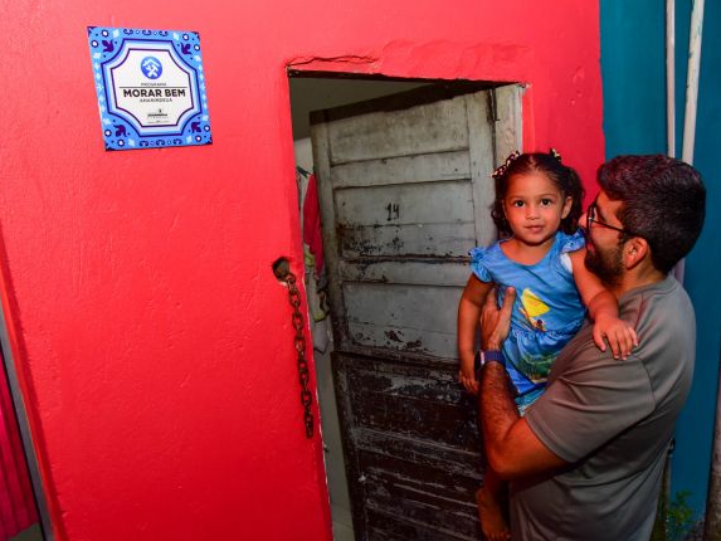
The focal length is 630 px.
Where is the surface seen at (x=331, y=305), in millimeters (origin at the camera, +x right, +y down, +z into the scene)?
(-165, 205, 3726)

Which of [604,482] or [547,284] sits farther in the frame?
[547,284]

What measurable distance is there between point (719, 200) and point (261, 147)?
10.7 feet

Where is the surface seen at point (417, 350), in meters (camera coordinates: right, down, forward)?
(0.30, 0.43, 3.34)

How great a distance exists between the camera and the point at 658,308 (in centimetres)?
167

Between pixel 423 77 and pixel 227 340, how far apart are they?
43.8 inches

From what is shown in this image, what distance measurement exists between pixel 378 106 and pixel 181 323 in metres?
1.95

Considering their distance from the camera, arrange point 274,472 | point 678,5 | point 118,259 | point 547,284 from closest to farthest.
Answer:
point 118,259
point 274,472
point 547,284
point 678,5

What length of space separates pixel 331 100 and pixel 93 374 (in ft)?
8.26

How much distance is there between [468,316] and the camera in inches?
98.6

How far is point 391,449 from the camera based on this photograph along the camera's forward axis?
355 centimetres

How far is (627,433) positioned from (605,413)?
5.7 inches

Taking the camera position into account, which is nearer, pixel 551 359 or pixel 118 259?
pixel 118 259

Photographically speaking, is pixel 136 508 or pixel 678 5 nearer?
pixel 136 508

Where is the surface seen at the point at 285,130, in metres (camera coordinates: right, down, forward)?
(-0.20, -0.38, 1.77)

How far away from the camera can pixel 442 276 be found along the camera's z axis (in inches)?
124

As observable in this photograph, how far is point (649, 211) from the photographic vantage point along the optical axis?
1.75m

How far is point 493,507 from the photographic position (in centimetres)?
258

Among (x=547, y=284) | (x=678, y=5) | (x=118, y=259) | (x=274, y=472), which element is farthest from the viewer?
(x=678, y=5)

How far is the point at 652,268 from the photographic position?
1802 millimetres

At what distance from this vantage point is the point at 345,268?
142 inches

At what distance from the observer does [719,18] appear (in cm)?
358

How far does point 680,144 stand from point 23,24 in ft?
10.5
